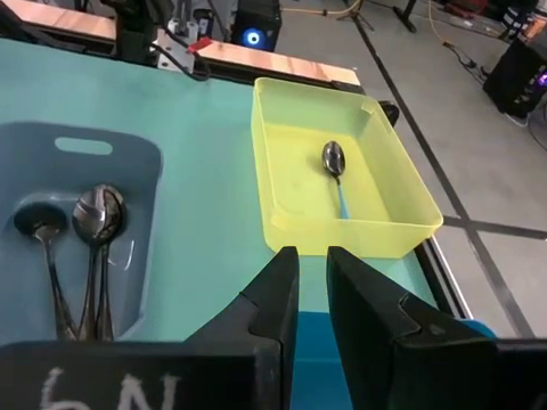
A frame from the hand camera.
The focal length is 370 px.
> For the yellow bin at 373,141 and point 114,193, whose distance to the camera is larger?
the yellow bin at 373,141
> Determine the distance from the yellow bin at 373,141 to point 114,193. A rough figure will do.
0.4 metres
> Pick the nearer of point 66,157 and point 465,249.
point 66,157
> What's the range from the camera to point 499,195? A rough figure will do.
2.1 metres
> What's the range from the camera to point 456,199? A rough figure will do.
2.0 metres
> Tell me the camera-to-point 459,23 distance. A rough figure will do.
4.5 metres
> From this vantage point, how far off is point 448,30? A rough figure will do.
4.3 metres
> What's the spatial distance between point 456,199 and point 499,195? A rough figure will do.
0.4 metres
